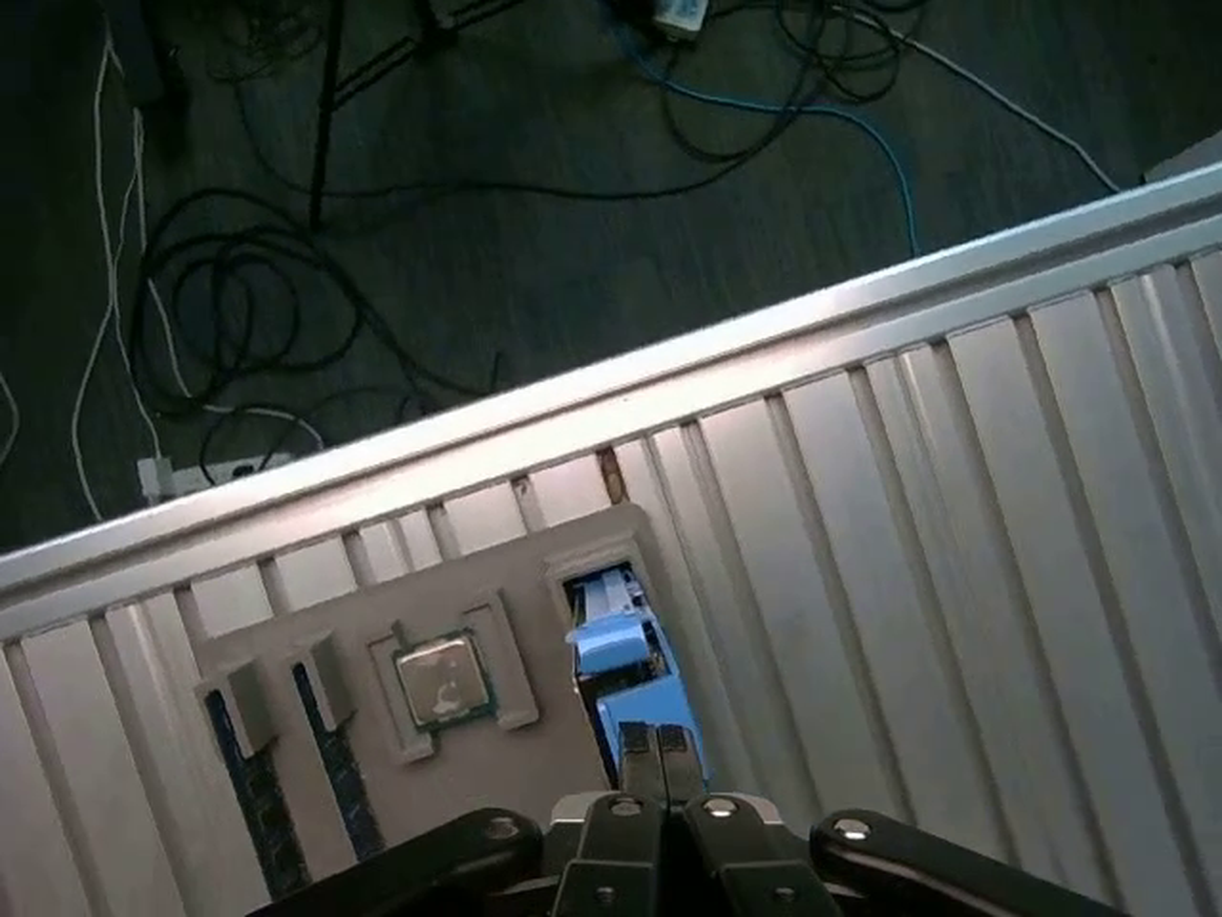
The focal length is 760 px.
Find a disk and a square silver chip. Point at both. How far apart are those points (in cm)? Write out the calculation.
Disk: pixel (615, 646), depth ~ 17.5 cm
Square silver chip: pixel (445, 677), depth ~ 31.8 cm
Gap in the image plane ~ 8.5 cm
Depth gap = 31.8 - 17.5 = 14.3 cm
Distance = sqrt(gap in the image plane**2 + depth gap**2) = sqrt(8.5**2 + 14.3**2) = 16.6 cm
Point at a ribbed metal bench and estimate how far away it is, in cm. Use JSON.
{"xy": [915, 480], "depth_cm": 34.3}
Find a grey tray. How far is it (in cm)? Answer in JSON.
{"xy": [487, 583], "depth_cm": 33.0}
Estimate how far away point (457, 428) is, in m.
0.34
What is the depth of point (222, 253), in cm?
115.8
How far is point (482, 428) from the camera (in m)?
0.34
